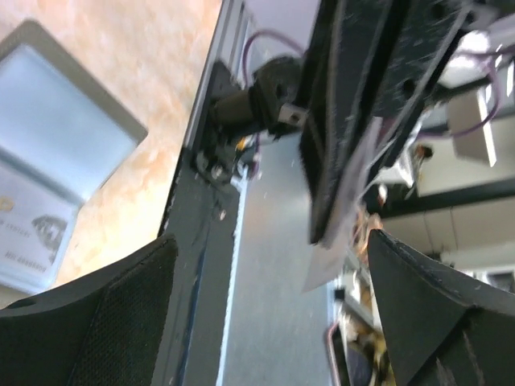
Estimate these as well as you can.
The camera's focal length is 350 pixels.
Q1. You're trying to reach the card holder @ [49, 132]. Move left or right?
A1. Left, that's it.

Q2. Work out how far the card holder @ [49, 132] is from the camera's viewpoint.
A2. Roughly 8.7 inches.

